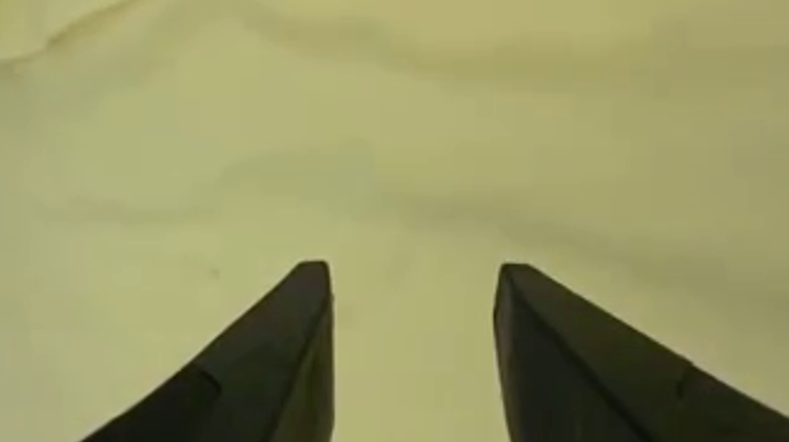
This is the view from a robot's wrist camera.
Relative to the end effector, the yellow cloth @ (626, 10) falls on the right.
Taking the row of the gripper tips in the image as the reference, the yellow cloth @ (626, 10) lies above it.
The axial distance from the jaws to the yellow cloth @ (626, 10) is 6 centimeters.
